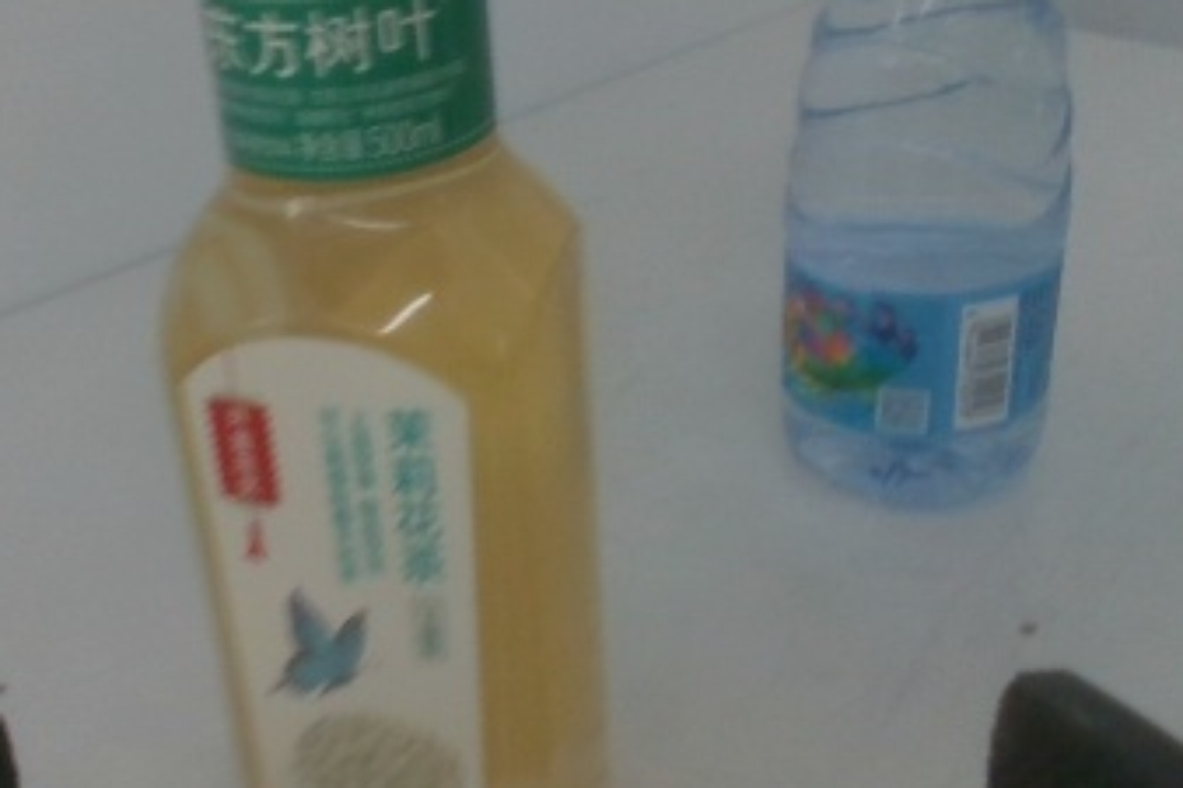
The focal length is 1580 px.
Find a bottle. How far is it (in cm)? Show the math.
Position in the image: (929, 180)
Edge pixels: (797, 141), (1070, 150)
Apparent size = √((1070 - 797)² + (150 - 141)²) = 273 px
Real size ≈ 5.7 cm
Distance from the camera = focal length · real size / apparent size = 1580 · 5.7 / 273 = 33.0 cm
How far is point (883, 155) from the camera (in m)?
0.332
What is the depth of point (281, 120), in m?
0.196
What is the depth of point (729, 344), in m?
0.458
